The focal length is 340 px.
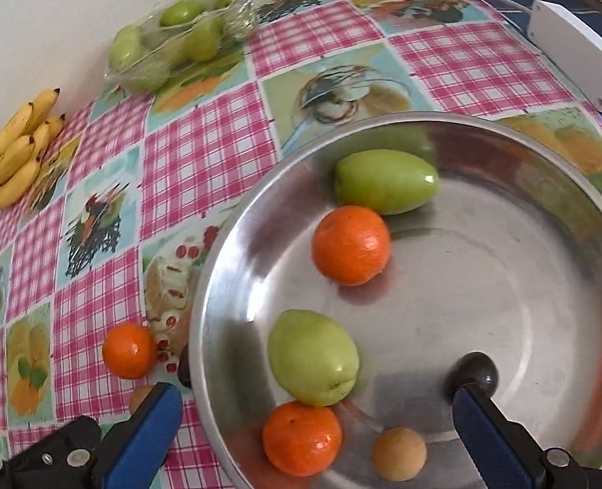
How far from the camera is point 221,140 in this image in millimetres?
268

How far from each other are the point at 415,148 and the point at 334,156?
0.05m

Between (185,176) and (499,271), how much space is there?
236 millimetres

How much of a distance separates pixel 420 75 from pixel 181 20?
269 millimetres

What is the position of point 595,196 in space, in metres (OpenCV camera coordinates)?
(0.152, -0.032, 0.128)

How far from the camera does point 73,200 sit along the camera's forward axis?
31.6 cm

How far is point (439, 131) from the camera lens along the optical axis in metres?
0.18

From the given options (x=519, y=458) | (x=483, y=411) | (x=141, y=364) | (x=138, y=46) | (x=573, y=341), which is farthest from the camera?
(x=138, y=46)

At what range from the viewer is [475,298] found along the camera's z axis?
16.1cm

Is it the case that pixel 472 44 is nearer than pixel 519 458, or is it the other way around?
pixel 519 458

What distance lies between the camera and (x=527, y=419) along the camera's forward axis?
0.12 m

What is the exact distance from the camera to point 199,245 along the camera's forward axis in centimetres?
22.8

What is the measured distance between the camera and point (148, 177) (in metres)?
0.28

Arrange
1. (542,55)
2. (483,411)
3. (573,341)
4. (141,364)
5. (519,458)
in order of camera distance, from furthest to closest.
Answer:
1. (542,55)
2. (141,364)
3. (573,341)
4. (483,411)
5. (519,458)

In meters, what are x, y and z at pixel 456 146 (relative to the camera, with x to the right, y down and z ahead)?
(0.089, -0.059, 0.179)

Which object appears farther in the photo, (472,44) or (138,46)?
(138,46)

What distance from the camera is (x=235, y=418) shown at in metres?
0.15

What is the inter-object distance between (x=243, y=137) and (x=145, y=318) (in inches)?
6.14

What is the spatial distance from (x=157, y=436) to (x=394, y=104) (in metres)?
0.25

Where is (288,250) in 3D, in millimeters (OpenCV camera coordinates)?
(-7, 3, 200)

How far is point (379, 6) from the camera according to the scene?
30.0 centimetres

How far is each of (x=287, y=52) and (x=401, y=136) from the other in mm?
180

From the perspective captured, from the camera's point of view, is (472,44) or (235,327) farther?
(472,44)
